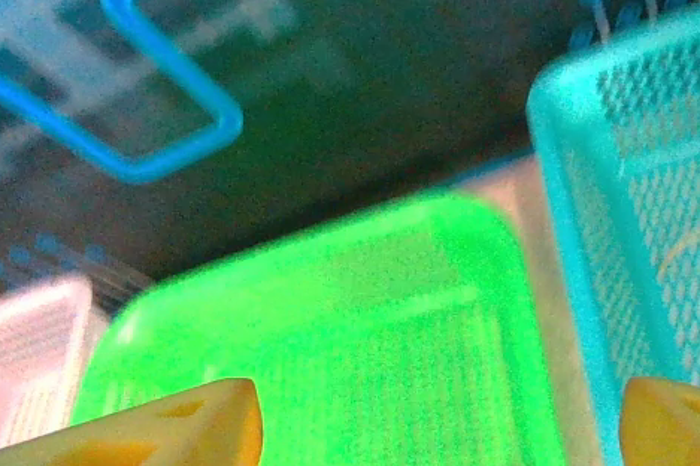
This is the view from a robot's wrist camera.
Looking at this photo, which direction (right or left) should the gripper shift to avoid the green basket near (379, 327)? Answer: Right.
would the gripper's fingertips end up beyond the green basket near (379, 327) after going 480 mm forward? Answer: Yes.
